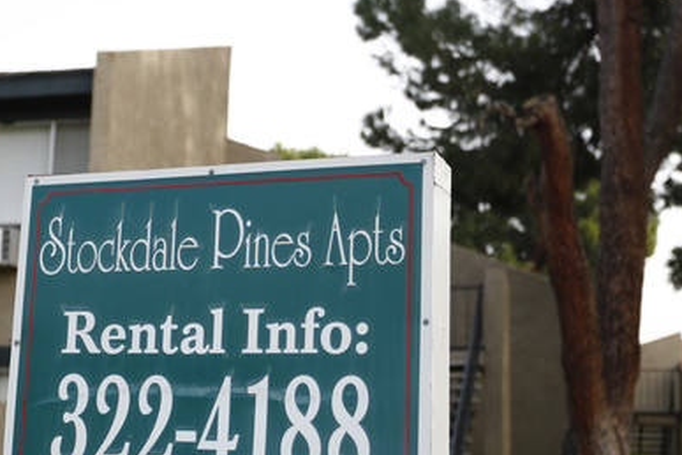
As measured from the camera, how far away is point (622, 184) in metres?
14.4

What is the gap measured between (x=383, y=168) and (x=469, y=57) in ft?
48.8

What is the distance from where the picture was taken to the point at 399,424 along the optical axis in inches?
135

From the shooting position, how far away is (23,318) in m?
3.96

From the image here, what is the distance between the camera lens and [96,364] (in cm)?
382

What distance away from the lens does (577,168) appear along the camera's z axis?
1949cm

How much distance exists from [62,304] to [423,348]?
1350 millimetres

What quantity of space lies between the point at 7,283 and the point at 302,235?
33.6 feet

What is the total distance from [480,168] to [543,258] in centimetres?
1376

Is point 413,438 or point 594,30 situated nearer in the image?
point 413,438

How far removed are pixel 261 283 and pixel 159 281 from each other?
1.30 ft

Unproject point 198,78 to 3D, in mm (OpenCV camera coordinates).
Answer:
(-2001, -2084, 15499)

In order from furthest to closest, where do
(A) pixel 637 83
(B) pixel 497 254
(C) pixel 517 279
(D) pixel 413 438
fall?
(B) pixel 497 254
(C) pixel 517 279
(A) pixel 637 83
(D) pixel 413 438

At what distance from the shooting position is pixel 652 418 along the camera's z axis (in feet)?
102

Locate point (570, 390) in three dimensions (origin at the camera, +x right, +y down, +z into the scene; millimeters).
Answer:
(2868, 2044, 13872)

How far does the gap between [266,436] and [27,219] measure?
1.27 metres

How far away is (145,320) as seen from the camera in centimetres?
383

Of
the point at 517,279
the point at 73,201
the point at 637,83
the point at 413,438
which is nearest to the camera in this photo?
the point at 413,438

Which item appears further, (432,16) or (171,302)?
(432,16)

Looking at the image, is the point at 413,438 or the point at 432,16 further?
the point at 432,16

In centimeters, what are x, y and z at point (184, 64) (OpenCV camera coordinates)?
(-214, -222, 1511)

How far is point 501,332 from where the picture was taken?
1532 cm

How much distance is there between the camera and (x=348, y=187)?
146 inches
